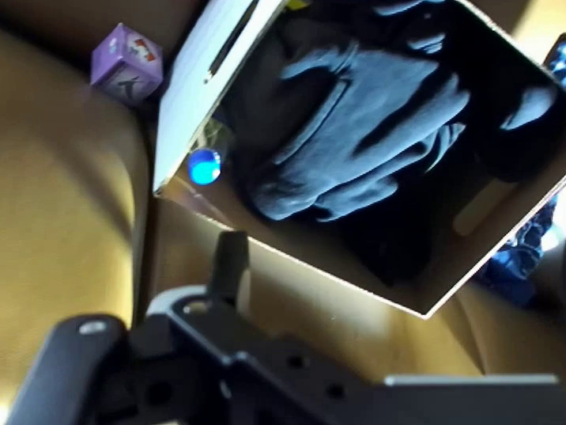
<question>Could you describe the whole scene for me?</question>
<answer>An open box with dark, crumpled cloth inside sits on a tan, cushion-like surface. A small purple box lies to its left, a clear item with a bright blue end is by the box's left corner, and some dark blue patterned material is at the right. Parts of a black gripper fill the bottom of the view.</answer>
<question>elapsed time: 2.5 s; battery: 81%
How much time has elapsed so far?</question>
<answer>2.5 s</answer>
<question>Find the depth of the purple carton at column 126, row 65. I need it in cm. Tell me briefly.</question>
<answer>68.8cm, roughly.</answer>
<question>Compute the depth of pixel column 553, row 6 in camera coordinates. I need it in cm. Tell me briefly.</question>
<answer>Roughly 86.9cm.</answer>
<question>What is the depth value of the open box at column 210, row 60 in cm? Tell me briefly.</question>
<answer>Somewhere near 59.9cm.</answer>
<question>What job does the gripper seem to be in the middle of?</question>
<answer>Possibly packing or unpacking a box</answer>
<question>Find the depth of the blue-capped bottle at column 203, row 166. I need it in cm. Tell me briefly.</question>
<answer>Around 59.9cm.</answer>
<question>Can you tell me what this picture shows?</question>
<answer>A dark gripper is near an open box holding dark fabric, with a small purple box off to one side.</answer>
